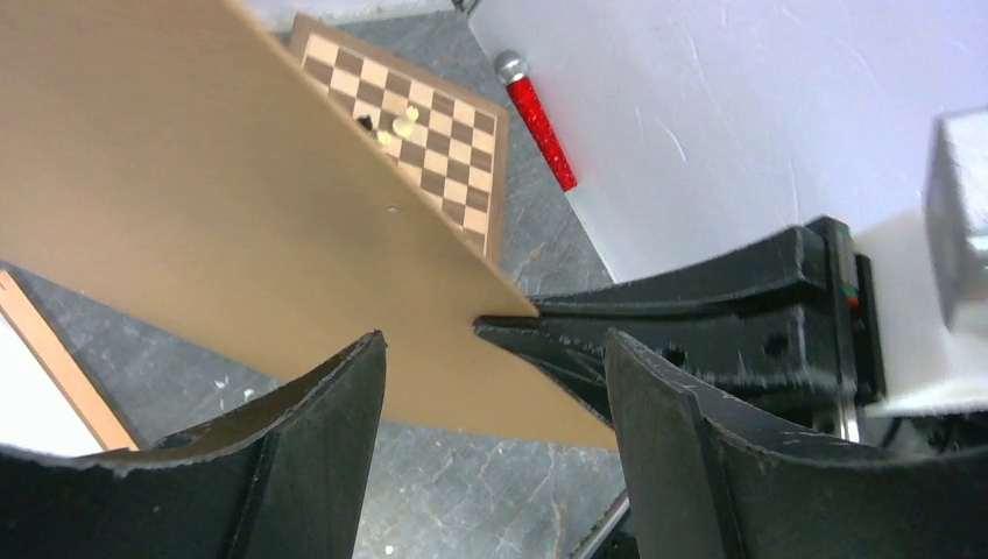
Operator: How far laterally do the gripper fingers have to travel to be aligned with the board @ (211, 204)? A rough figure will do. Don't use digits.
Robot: left by one hundred millimetres
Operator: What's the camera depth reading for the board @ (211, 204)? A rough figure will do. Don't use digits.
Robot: one hundred seventy-six millimetres
